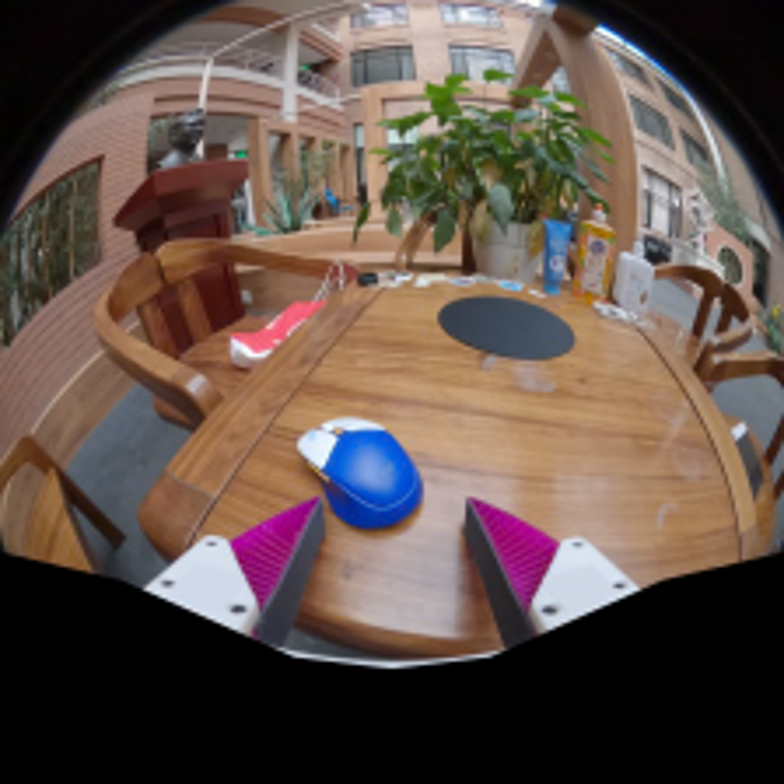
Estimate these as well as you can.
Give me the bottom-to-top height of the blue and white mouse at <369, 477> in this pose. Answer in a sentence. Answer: In this pose, the height of the blue and white mouse at <369, 477> is 1.5 in.
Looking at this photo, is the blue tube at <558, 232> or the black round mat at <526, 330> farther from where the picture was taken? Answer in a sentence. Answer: In this photo, of the blue tube at <558, 232> and the black round mat at <526, 330>, the more distant one is the blue tube.
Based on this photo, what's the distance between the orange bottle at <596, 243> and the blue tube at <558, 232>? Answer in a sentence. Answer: The vector from the orange bottle at <596, 243> to the blue tube at <558, 232> has a length of 3.4 in.
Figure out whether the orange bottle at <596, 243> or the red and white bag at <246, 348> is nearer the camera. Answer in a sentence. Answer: In the comparison between the red and white bag at <246, 348> and the orange bottle at <596, 243>, the closer to the camera is the orange bottle.
